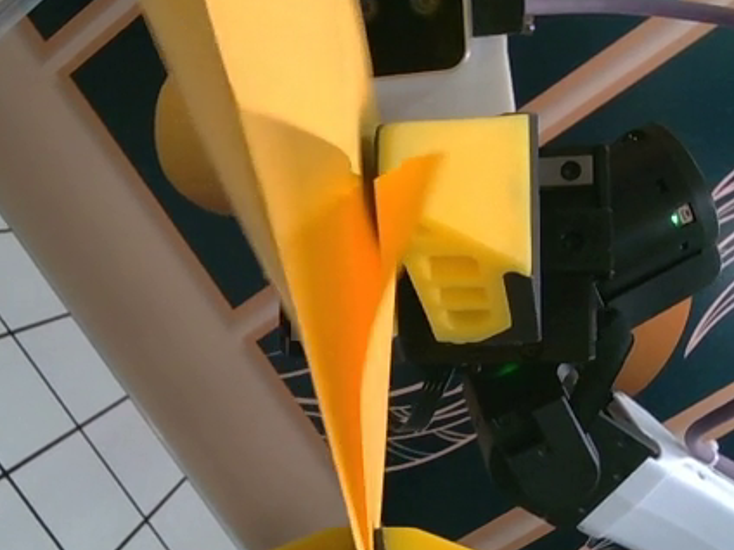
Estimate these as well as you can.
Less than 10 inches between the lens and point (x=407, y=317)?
yes

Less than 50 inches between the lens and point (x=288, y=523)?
yes

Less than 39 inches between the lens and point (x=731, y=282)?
yes

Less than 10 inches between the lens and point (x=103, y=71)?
no

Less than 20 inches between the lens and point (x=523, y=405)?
yes

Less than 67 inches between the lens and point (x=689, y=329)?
yes

